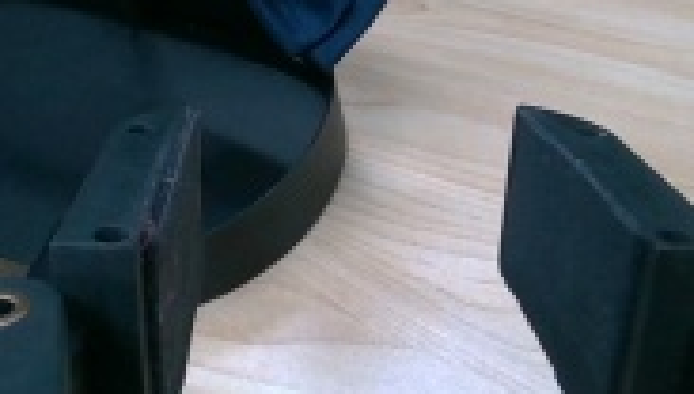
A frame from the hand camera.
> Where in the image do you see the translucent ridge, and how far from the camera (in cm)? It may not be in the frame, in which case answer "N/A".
N/A
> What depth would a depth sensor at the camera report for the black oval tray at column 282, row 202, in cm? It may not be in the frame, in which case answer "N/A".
26.7 cm.
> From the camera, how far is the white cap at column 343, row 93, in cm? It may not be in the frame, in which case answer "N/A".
N/A
